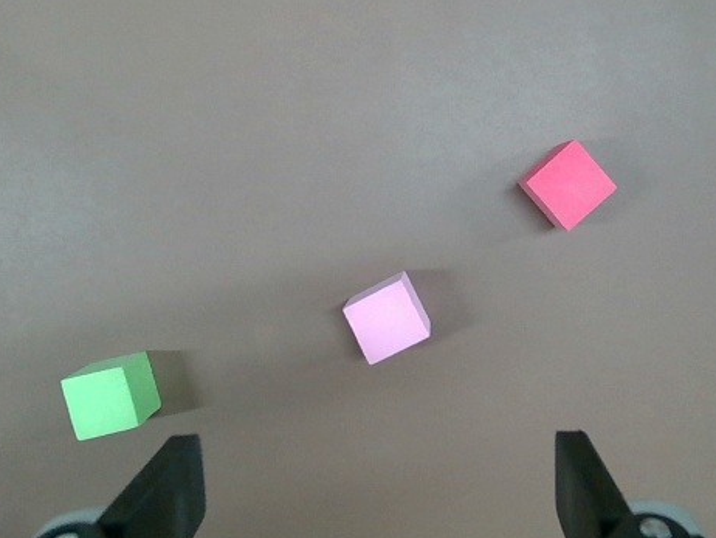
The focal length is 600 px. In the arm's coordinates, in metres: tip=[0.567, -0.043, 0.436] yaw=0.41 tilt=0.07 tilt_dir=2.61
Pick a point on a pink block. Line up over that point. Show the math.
Pink block: pixel (388, 317)
Spot straight below the gripper: (424, 255)
Offset right in the picture: about -0.033 m
Offset up in the picture: about -0.050 m
Picture right, in the arm's axes = (cos(yaw), sin(yaw)) = (cos(0.41), sin(0.41)) = (0.917, 0.399)
Picture up, in the arm's axes = (-sin(yaw), cos(yaw)) = (-0.399, 0.917)
Move = offset right * picture right + offset up * picture up = -0.033 * (0.917, 0.399) + (-0.050) * (-0.399, 0.917) = (-0.010, -0.059) m
New position = tip + move = (0.567, -0.043) + (-0.010, -0.059) = (0.557, -0.102) m
Length of the move = sqrt((-0.010)^2 + (-0.059)^2) = 0.060 m
Lined up to begin with (within 0.02 m)? 0.060 >= 0.02, so no
